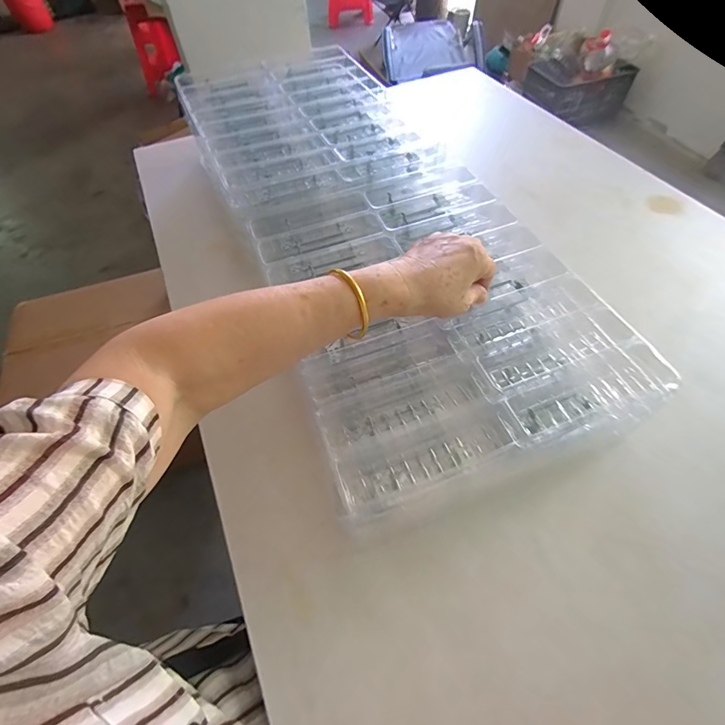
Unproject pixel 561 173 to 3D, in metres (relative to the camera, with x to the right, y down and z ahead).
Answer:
(0.372, -0.353, 0.733)

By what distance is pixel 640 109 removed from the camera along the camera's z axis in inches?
79.89

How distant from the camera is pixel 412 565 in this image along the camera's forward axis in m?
0.39

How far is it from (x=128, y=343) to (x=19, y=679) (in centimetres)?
20.0

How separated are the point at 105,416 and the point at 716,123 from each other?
2.62 m

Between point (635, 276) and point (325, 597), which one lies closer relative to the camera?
point (325, 597)

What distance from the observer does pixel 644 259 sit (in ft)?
2.09

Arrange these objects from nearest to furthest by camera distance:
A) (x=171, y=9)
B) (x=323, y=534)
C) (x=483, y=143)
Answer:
(x=323, y=534), (x=483, y=143), (x=171, y=9)

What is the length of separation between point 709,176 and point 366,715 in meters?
2.54

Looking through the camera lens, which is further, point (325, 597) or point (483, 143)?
point (483, 143)

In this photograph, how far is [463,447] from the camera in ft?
1.27

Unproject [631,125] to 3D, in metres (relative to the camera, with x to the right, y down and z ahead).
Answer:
(1.408, -1.240, 2.051)

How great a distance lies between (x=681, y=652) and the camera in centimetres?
34.0

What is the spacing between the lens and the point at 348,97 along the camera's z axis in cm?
71.3

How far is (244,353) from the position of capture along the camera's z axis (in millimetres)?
314

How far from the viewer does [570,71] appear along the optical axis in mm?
2014

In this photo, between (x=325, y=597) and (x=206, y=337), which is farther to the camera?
(x=325, y=597)

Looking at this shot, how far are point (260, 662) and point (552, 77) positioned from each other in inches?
103.04

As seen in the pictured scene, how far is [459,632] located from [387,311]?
0.973 ft

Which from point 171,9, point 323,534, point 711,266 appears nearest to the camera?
point 323,534

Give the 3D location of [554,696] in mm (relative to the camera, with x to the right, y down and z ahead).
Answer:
(161, 279, 328)

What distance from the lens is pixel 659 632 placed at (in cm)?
35.0

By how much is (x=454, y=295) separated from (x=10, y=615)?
35.1cm
